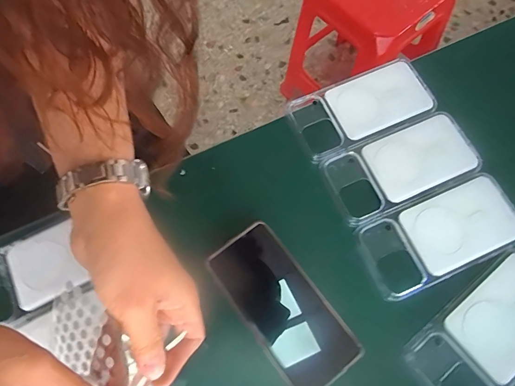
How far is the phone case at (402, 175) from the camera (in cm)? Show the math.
Endpoints: (333, 198), (464, 134)
True span ≈ 15.8 cm
Span in the image = sqrt((464 - 333)^2 + (198 - 134)^2) = 146 px
Focal length ≈ 360 px
Depth = focal length * true span / span in the image = 360 * 15.8 / 146 = 39.0 cm
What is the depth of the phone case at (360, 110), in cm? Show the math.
Endpoints: (296, 136), (421, 78)
True span ≈ 15.8 cm
Span in the image = sqrt((421 - 296)^2 + (136 - 78)^2) = 138 px
Depth = focal length * true span / span in the image = 360 * 15.8 / 138 = 41.2 cm
